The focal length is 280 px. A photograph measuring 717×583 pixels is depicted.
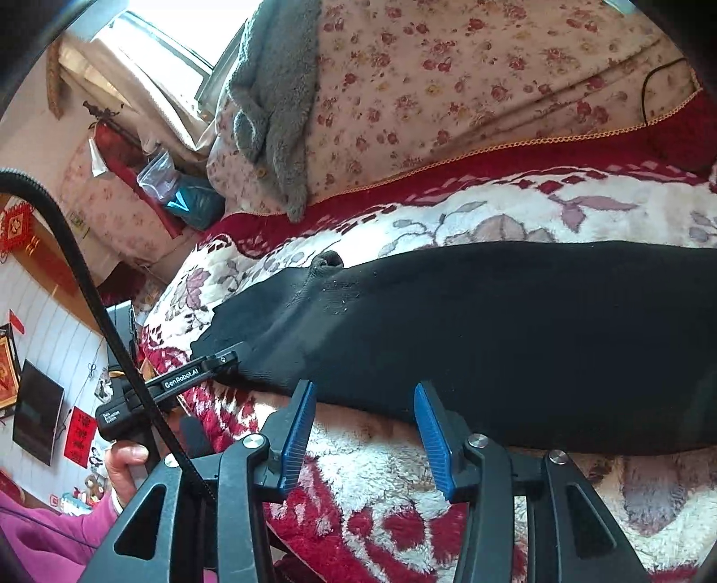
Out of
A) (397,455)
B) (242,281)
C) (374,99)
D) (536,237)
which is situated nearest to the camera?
(397,455)

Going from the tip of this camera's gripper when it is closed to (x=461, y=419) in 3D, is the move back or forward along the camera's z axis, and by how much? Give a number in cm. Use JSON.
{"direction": "back", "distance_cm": 3.9}

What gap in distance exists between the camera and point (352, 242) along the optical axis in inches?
13.41

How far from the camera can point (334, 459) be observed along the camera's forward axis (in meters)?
0.171

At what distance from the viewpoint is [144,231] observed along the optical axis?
120.3cm

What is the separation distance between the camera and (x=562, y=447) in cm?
8.9

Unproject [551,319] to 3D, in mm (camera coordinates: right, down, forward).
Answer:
(96, 1, 116)

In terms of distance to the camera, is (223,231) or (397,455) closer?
(397,455)

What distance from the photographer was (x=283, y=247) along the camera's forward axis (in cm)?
54.4

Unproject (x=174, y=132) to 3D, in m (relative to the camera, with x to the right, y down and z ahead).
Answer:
(-0.738, -0.738, 0.721)

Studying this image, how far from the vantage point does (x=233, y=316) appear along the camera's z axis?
0.370 m

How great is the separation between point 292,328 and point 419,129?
35.3 cm

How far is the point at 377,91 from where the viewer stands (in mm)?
357

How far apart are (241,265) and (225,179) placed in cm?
41.8

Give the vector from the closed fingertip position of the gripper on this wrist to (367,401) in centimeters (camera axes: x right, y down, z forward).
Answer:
(0.3, 1.3, 3.0)

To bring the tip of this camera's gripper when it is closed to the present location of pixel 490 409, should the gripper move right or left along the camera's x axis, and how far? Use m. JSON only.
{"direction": "right", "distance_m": 0.060}

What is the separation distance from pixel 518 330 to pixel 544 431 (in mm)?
54

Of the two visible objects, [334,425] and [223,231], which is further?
[223,231]

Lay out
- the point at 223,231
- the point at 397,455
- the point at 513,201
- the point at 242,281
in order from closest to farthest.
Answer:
the point at 397,455, the point at 513,201, the point at 242,281, the point at 223,231

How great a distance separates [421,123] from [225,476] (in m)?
0.462

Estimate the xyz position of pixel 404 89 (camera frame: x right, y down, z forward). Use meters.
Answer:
(0.070, -0.365, 0.327)

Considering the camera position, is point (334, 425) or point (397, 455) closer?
point (397, 455)

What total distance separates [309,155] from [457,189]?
37.6 cm

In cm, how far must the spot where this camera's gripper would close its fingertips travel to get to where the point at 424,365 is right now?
4.0

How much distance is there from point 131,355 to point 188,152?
1073 millimetres

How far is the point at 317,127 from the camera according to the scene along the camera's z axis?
469mm

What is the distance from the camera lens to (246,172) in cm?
68.4
